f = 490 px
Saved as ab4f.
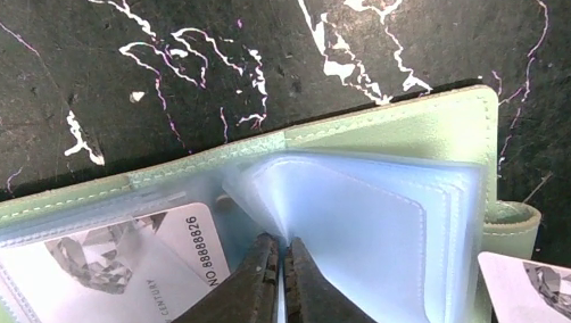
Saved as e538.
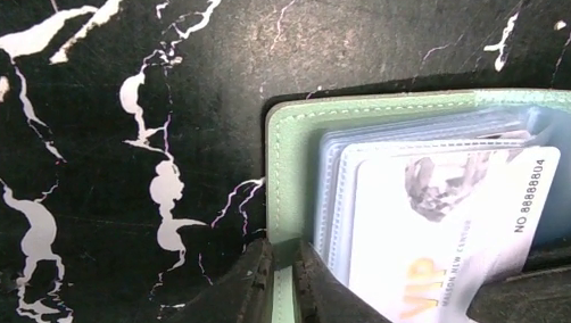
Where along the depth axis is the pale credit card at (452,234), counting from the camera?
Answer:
0.141 metres
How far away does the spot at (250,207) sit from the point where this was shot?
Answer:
0.140 metres
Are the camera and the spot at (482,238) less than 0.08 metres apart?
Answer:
no
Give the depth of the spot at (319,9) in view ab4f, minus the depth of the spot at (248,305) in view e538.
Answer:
0.029 metres
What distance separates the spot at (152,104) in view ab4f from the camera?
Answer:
0.126 metres
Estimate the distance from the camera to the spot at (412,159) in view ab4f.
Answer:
0.137 metres
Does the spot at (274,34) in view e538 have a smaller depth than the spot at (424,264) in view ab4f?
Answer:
yes
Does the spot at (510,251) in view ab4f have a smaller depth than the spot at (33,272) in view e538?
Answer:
no
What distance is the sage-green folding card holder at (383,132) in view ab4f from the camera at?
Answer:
0.135 metres
